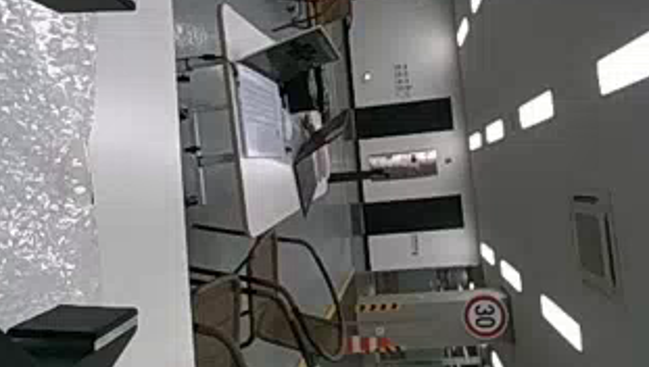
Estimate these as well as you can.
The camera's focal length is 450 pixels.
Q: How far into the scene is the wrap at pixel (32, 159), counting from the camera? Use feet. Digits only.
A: 1.1
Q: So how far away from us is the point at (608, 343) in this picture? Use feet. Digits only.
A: 12.0
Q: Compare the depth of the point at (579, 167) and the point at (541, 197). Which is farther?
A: point at (541, 197)
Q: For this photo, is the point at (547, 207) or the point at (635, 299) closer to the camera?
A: point at (635, 299)
